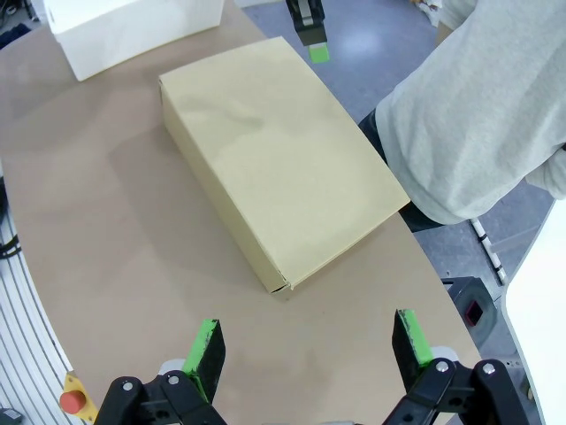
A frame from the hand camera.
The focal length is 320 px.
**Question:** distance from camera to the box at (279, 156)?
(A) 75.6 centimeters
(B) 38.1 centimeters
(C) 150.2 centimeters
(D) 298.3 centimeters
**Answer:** (B) 38.1 centimeters

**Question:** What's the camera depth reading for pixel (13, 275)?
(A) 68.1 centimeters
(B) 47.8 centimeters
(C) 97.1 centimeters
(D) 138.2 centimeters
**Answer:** (B) 47.8 centimeters

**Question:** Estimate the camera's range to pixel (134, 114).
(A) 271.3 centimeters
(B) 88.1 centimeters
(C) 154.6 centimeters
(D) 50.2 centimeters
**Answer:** (D) 50.2 centimeters

